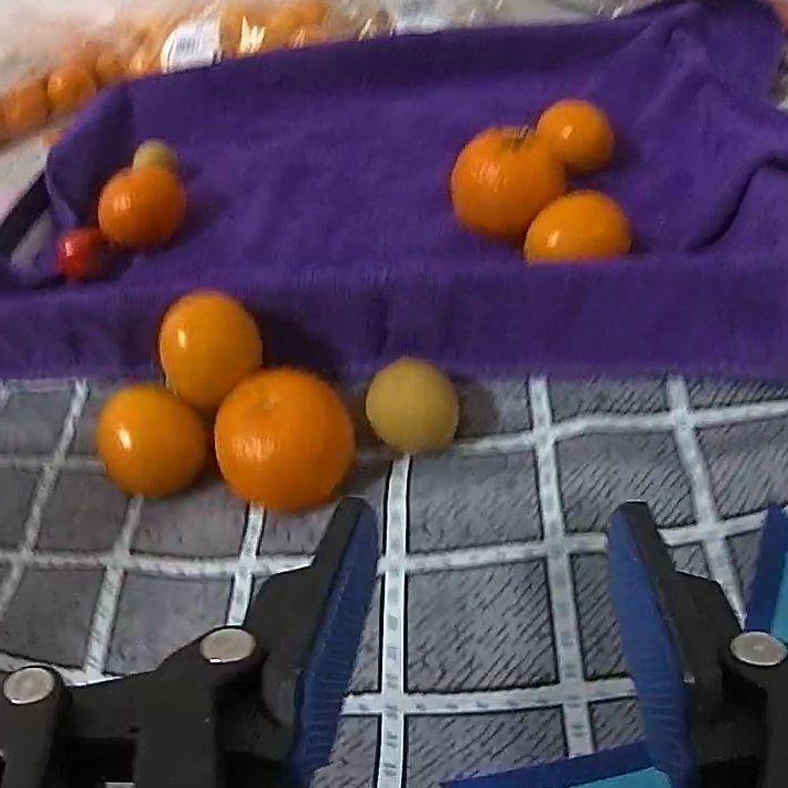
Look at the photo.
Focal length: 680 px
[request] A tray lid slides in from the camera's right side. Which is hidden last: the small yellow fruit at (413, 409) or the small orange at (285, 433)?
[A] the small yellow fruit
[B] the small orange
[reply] B
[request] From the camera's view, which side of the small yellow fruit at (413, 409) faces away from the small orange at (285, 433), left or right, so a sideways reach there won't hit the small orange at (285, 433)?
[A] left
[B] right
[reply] B
